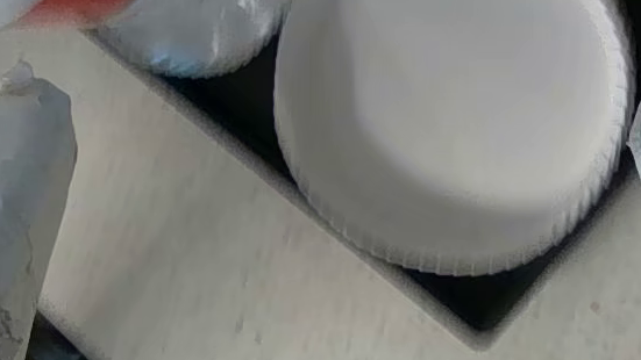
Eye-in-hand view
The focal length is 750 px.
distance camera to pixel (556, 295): 22.2 cm
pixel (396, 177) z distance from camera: 22.6 cm
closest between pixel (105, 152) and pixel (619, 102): pixel (619, 102)
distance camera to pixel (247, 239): 25.9 cm
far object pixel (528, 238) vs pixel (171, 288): pixel (171, 288)
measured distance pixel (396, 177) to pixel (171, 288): 10.5 cm
